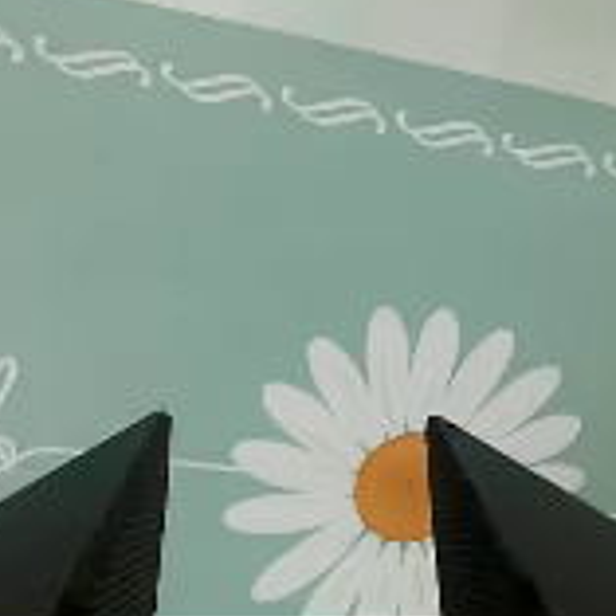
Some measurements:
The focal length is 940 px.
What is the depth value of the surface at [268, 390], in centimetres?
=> Somewhere near 29.2 centimetres.
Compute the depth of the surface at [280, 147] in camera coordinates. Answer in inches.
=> It's about 10.9 inches away.
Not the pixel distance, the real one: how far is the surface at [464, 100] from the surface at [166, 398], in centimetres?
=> I'd say 12.8 centimetres.
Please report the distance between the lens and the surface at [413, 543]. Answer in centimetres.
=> I'd estimate 31.2 centimetres.
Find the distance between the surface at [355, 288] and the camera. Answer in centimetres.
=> 29.0 centimetres.
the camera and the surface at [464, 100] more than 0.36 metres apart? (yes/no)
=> No
